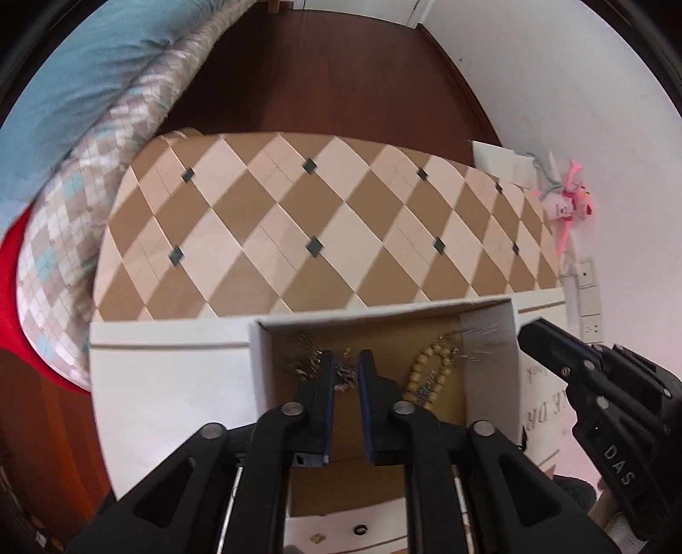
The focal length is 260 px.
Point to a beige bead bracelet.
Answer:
[429, 375]

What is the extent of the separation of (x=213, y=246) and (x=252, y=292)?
0.179 ft

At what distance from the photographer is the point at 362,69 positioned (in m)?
0.93

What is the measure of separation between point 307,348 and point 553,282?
13.30 inches

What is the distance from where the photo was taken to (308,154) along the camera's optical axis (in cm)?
23.4

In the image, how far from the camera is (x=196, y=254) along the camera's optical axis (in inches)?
7.68

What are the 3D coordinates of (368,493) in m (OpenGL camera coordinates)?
(0.016, -0.133, -0.133)

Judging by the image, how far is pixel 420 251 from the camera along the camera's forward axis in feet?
0.78

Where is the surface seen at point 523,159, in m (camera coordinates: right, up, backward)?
(0.616, 0.446, -0.655)

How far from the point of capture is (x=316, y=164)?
23.4 cm

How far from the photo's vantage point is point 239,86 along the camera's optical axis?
767mm

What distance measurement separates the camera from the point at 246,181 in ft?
0.71

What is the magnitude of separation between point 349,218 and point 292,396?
158 millimetres

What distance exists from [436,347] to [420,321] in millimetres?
27

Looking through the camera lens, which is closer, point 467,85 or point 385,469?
point 385,469

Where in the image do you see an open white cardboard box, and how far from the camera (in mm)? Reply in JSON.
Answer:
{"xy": [490, 341], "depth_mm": 189}

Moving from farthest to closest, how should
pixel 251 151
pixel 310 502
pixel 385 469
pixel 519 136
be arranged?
pixel 519 136, pixel 251 151, pixel 385 469, pixel 310 502

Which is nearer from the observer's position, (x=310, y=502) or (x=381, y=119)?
(x=310, y=502)

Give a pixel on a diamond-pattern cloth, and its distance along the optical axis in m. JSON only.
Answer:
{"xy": [324, 222], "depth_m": 0.224}

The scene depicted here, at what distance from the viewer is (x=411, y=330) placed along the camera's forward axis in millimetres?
219
